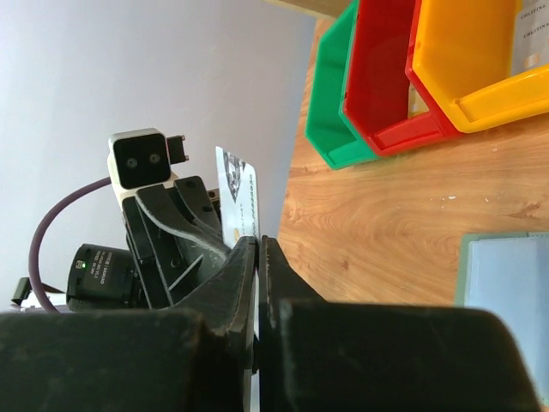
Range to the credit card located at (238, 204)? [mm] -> The credit card located at (238, 204) sits about 159 mm away.
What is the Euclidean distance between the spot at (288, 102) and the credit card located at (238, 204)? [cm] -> My estimate is 74.6 cm.
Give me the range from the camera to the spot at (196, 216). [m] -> That's 0.243 m.
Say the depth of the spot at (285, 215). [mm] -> It's roughly 810 mm from the lens.
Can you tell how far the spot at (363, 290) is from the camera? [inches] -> About 17.6 in.
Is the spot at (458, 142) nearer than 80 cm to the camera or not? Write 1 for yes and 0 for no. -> 1
